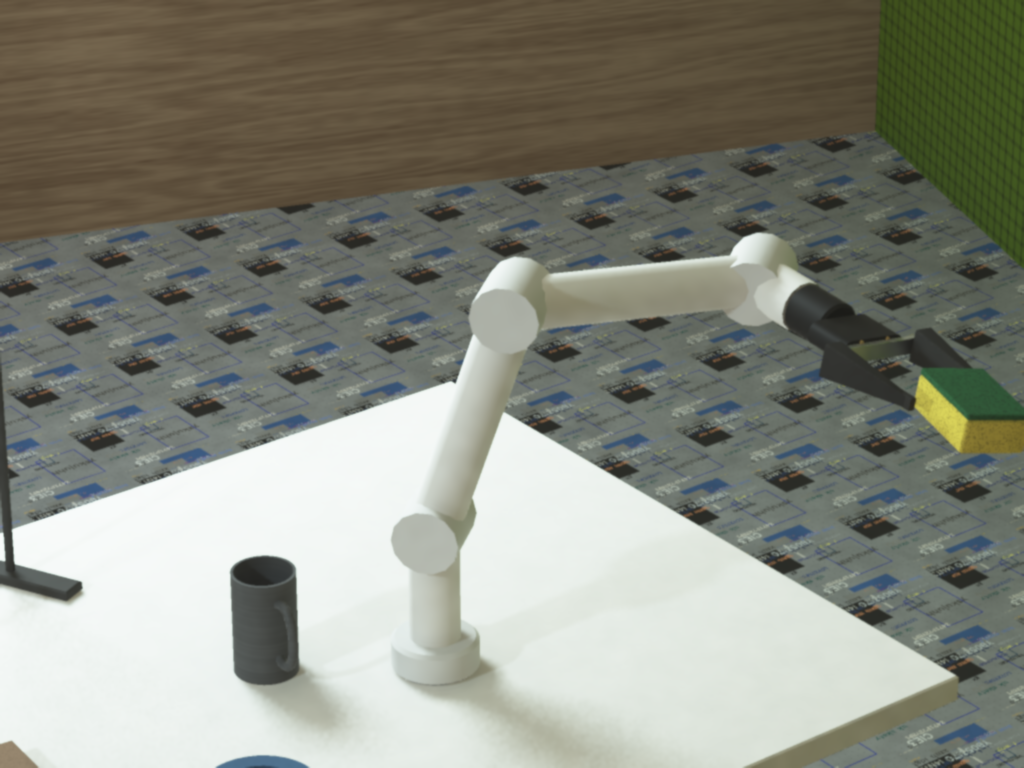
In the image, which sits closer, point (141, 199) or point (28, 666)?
point (28, 666)

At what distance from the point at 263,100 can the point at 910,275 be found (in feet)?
4.137

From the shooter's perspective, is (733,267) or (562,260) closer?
(733,267)

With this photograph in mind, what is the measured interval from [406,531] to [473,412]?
0.490 ft

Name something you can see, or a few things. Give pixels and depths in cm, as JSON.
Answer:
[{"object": "mug", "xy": [264, 619], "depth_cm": 373.2}]

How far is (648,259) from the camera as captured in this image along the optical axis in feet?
22.893

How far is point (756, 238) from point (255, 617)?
24.58 inches

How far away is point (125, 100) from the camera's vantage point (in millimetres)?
7006

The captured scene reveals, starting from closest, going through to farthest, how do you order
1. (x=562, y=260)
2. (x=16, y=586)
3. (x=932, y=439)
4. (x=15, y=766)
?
1. (x=15, y=766)
2. (x=16, y=586)
3. (x=932, y=439)
4. (x=562, y=260)

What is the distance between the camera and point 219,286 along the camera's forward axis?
6.873 meters

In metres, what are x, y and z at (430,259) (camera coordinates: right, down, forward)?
(-0.151, -0.231, 6.979)

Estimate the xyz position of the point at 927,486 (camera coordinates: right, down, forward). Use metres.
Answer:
(0.682, 0.168, 6.165)

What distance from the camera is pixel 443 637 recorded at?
3.759m

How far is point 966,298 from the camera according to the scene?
6821mm

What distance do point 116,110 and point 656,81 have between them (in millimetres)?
1074

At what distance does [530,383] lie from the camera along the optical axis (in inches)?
256.34

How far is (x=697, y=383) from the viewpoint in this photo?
6510 mm

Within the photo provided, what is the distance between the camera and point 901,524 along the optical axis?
604.8cm
